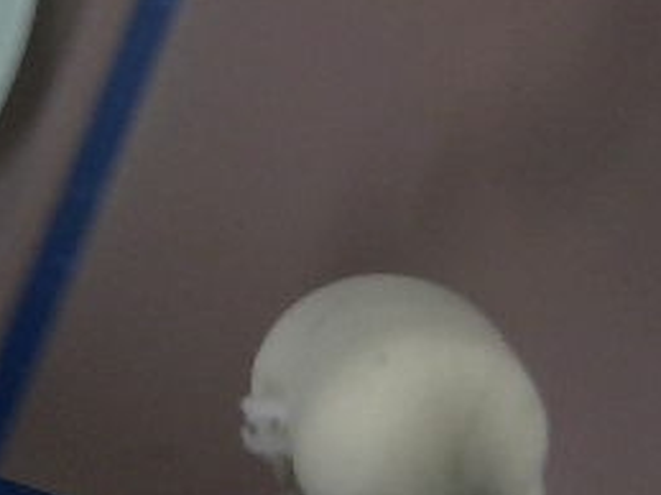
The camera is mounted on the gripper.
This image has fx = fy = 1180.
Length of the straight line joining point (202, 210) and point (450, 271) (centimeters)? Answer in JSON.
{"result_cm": 6.1}
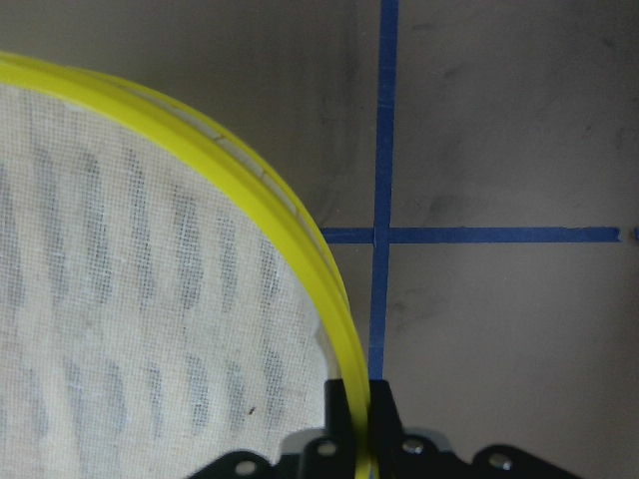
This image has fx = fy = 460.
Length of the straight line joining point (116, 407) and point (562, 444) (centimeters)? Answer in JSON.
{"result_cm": 30.7}
